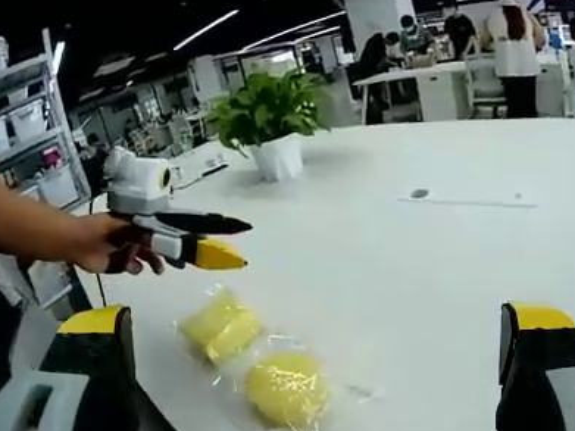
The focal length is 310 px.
pixel (397, 136) depth - 39 inches
pixel (231, 305) depth - 16 inches
pixel (402, 153) depth - 33 inches
